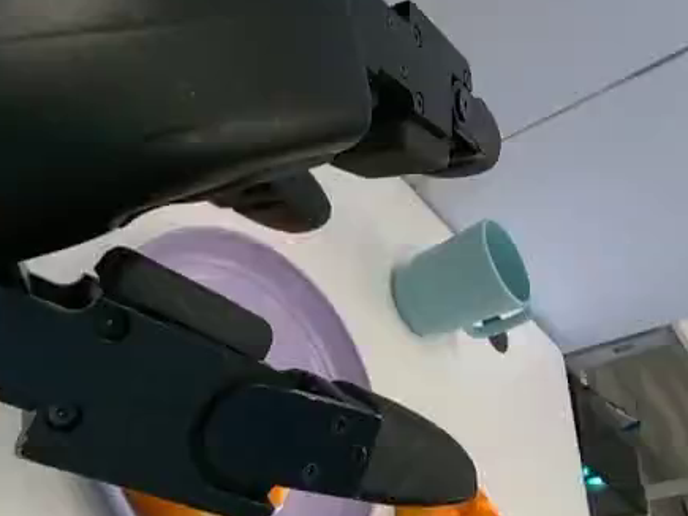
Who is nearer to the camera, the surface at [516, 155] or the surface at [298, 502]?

surface at [298, 502]

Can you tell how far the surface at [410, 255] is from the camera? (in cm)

61

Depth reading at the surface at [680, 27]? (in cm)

48

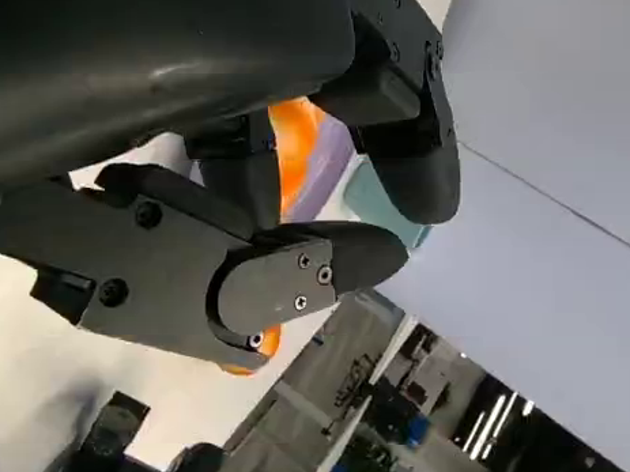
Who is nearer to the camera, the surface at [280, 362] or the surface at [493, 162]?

surface at [493, 162]

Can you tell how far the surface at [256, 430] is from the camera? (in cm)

408

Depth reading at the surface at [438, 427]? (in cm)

543

